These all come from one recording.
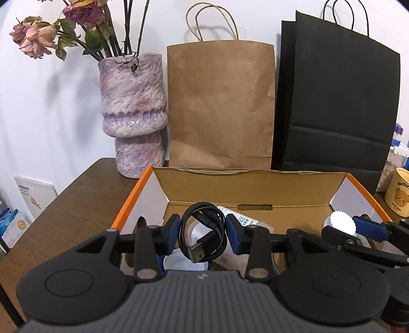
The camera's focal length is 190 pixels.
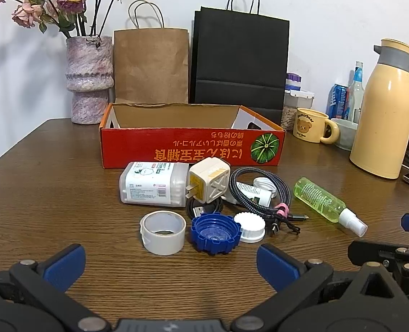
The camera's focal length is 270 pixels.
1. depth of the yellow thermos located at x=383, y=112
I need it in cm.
Somewhere near 49.1 cm.
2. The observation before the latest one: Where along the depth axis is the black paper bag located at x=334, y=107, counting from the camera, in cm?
It's about 25.4 cm away.
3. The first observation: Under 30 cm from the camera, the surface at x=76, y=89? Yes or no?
No
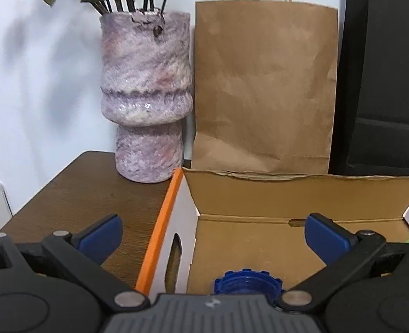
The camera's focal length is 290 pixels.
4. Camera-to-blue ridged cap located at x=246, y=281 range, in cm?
Maybe 21.9 cm.
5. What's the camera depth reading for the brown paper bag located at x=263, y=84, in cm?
Maybe 37.3 cm.
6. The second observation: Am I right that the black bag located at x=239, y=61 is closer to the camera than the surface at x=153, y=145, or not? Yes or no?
No
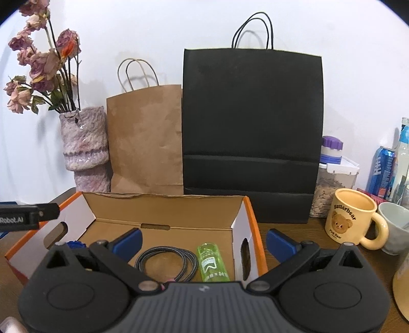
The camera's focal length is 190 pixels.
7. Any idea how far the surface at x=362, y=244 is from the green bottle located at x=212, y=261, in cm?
approx 28.2 cm
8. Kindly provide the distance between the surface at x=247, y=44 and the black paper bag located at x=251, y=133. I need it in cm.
They're about 23.3 cm apart.
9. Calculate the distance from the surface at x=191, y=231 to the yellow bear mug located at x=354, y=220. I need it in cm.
Around 29.5 cm, point to point.
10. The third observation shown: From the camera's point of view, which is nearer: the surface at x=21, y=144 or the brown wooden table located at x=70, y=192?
The brown wooden table located at x=70, y=192.
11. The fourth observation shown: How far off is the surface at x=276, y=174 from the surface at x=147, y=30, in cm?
About 46.3 cm apart.
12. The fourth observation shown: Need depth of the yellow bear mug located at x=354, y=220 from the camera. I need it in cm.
24.8 cm from the camera.
